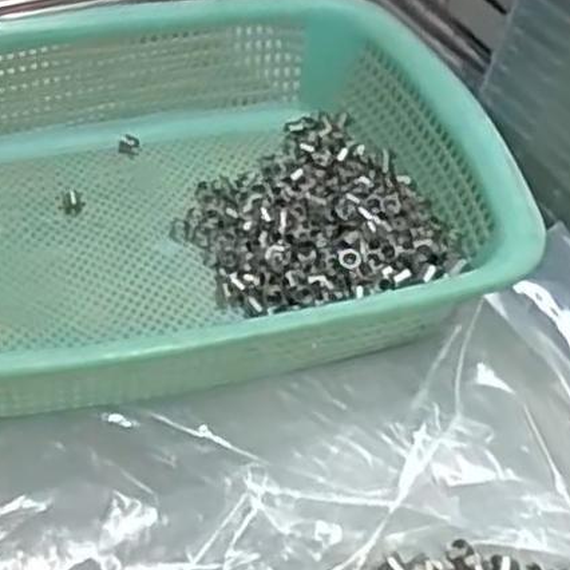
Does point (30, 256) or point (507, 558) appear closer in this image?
point (507, 558)

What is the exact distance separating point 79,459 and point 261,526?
0.080m

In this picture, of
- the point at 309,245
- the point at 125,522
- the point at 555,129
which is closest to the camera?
the point at 125,522

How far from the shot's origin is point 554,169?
1.421 feet

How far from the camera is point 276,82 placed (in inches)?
21.02

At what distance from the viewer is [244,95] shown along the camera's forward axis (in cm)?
53.2

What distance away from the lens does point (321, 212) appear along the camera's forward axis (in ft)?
1.579

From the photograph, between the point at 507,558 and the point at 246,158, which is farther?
the point at 246,158

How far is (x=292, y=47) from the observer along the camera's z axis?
1.711 feet

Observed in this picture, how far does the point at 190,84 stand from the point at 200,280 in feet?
0.403

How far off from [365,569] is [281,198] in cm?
20.2

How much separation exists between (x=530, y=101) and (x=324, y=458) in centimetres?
19.0

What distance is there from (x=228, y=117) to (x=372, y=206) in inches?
4.27

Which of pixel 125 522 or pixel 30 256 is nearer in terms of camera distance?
pixel 125 522

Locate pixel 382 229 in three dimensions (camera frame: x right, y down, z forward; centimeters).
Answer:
(4.8, -2.9, 46.8)

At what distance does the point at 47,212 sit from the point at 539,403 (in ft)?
0.844

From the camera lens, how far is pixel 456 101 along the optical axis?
46.9 centimetres

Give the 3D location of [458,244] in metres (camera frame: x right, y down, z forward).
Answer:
(0.082, -0.021, 0.451)

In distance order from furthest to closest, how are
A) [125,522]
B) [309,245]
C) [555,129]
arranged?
[309,245], [555,129], [125,522]

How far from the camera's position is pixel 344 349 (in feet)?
1.426

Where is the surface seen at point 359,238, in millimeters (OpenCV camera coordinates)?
(36, -24, 467)

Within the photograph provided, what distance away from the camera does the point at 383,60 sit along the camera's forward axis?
1.663 ft

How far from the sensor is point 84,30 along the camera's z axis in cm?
47.4
